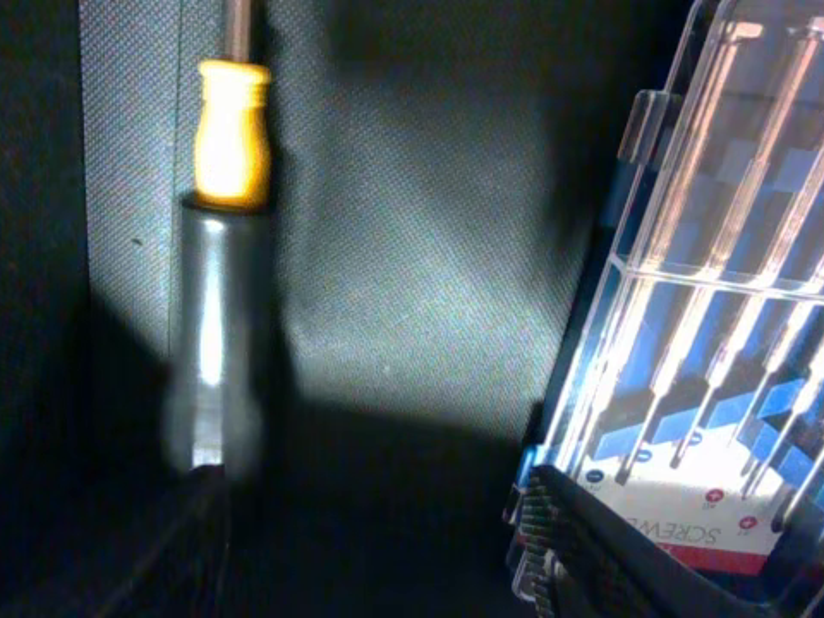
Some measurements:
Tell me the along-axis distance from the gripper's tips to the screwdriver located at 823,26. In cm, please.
3.2cm.
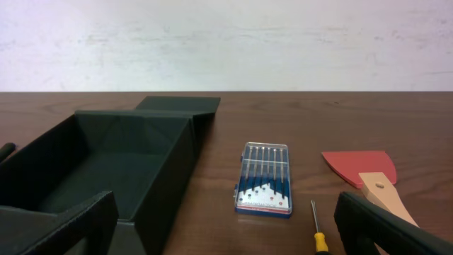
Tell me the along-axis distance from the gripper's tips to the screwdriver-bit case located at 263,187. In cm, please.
17.9cm.
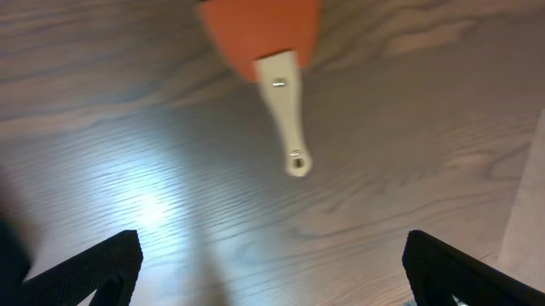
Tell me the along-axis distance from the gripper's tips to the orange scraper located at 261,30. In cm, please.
17.7cm.
